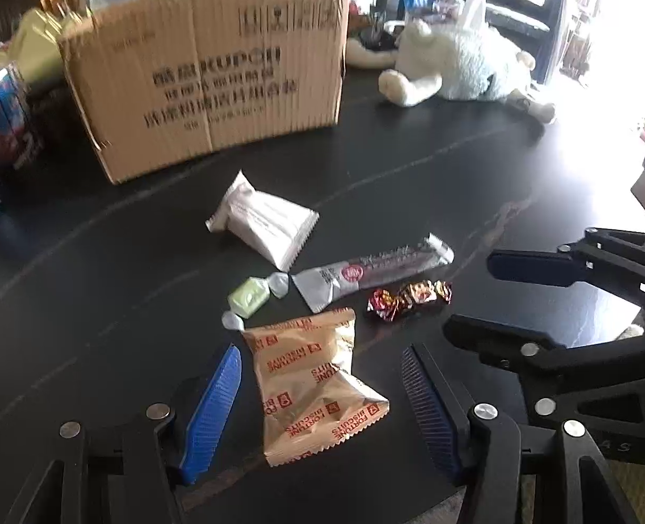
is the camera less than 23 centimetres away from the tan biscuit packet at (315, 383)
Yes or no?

Yes

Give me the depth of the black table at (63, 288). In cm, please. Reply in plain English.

The distance from the camera to the black table at (63, 288) comes out to 19.5 centimetres.

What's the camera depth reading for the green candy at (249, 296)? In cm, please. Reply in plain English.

Seen from the camera, the green candy at (249, 296) lies at a depth of 19.5 centimetres.

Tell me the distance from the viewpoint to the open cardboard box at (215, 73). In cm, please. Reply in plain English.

The open cardboard box at (215, 73) has a depth from the camera of 21.3 centimetres.

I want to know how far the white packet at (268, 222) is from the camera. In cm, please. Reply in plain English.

The camera is separated from the white packet at (268, 222) by 21.7 centimetres.

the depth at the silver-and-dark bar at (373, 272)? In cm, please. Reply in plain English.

The picture puts the silver-and-dark bar at (373, 272) at a depth of 20.3 centimetres.

